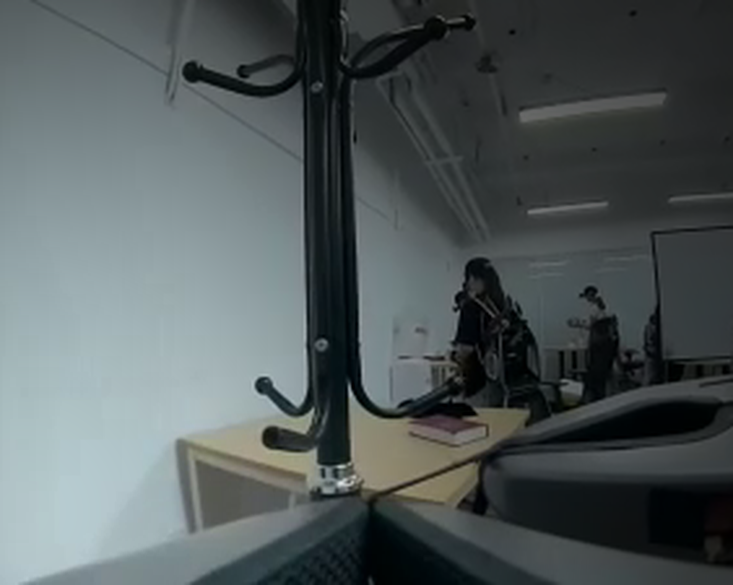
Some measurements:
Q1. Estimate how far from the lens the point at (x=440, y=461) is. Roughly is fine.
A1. The z-distance from the camera to the point at (x=440, y=461) is 1.0 m.

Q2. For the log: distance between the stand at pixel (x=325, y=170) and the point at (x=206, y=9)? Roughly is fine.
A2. As the crow flies, the stand at pixel (x=325, y=170) to the point at (x=206, y=9) is 1.8 m.

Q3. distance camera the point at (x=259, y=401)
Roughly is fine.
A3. The point at (x=259, y=401) is at a depth of 1.7 m.

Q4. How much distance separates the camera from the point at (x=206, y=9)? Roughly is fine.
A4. Looking through the camera, the point at (x=206, y=9) is about 1.5 m away.

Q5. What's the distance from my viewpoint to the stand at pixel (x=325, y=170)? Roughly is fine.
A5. The stand at pixel (x=325, y=170) appears at a camera distance of 0.3 m.

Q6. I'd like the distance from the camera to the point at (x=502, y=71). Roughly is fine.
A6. Seen from the camera, the point at (x=502, y=71) lies at a depth of 3.7 m.

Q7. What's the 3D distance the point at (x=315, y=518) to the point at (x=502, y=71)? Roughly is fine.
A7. Taking depth into account, the point at (x=315, y=518) and the point at (x=502, y=71) are 4.5 m apart.

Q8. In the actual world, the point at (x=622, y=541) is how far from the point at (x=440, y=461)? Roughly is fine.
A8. The point at (x=622, y=541) and the point at (x=440, y=461) are 1.0 m apart.

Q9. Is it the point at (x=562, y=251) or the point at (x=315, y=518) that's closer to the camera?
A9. Looking at the point at (x=562, y=251) and the point at (x=315, y=518), what sits nearer the lens is the point at (x=315, y=518).

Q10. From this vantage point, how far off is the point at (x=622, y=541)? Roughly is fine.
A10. Seen from the camera, the point at (x=622, y=541) lies at a depth of 0.1 m.

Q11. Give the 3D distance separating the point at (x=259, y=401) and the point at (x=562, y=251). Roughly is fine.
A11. The point at (x=562, y=251) lies at a distance from the point at (x=259, y=401) of about 4.9 m.

